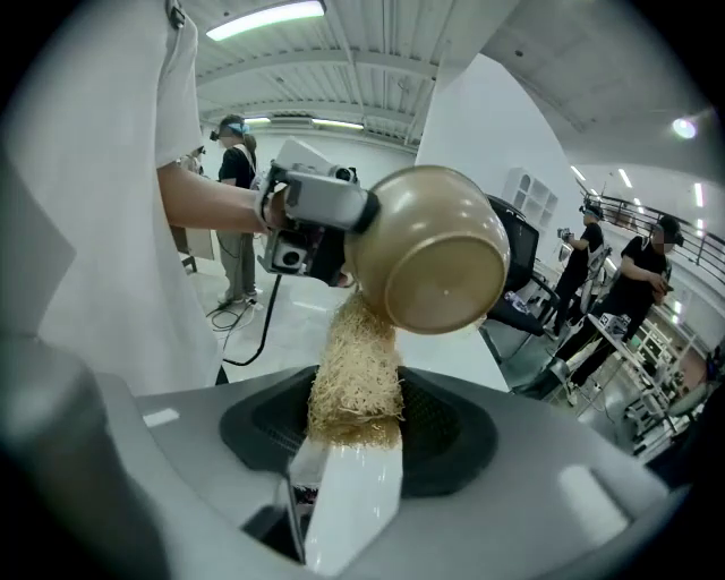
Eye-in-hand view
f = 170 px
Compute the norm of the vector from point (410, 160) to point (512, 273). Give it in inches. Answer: 176.6 in
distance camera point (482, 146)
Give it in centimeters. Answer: 168.1 cm
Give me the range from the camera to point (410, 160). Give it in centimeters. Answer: 400.7 cm
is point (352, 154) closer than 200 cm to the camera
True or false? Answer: false
